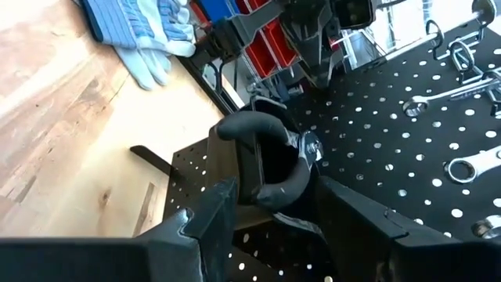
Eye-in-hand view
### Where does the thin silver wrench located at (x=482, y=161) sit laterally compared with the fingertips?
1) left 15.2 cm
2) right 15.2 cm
2)

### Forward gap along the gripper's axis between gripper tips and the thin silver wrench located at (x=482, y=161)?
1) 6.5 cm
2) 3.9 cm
1)

